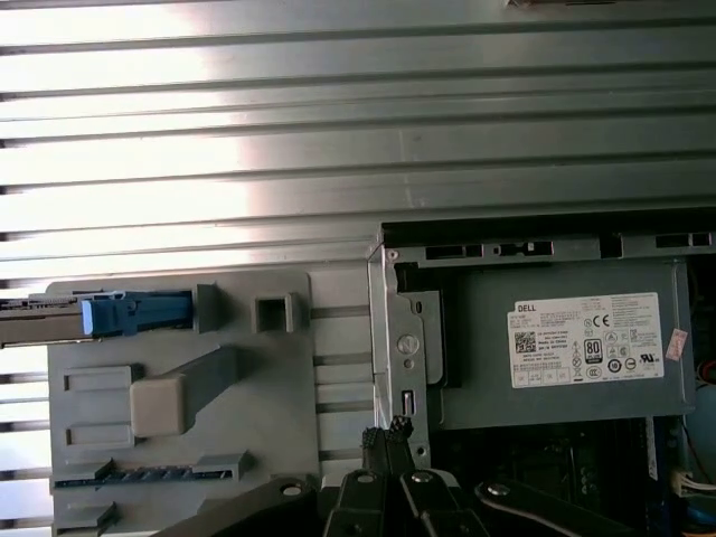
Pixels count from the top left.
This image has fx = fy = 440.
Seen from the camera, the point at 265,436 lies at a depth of 36.2 cm.
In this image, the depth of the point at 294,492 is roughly 10.4 cm.
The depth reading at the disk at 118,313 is 22.3 cm.
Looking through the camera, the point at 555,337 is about 21.7 cm away.
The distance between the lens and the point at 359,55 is 37.7 cm.
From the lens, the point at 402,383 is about 20.2 cm away.
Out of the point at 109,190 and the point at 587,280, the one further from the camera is the point at 109,190.
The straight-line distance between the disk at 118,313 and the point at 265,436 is 18.5 cm.
